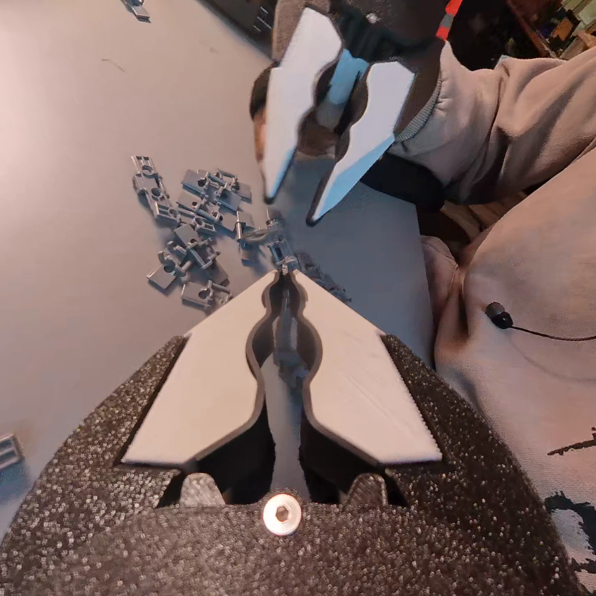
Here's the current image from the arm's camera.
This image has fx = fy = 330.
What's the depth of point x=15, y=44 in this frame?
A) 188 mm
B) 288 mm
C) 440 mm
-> A) 188 mm
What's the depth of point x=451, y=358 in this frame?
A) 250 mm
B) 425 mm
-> A) 250 mm
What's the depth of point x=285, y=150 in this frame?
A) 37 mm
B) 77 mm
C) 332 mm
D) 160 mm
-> D) 160 mm
